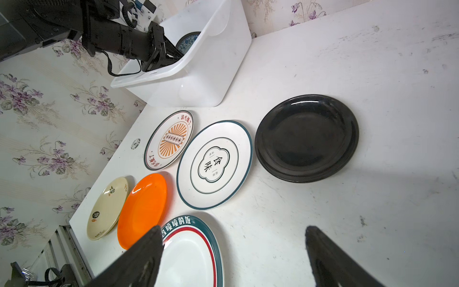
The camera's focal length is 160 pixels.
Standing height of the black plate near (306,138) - 2 cm
